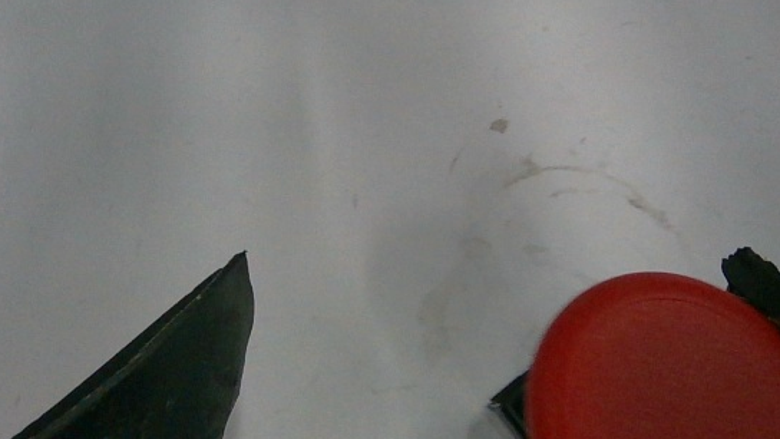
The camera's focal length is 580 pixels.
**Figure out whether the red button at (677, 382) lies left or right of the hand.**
Right

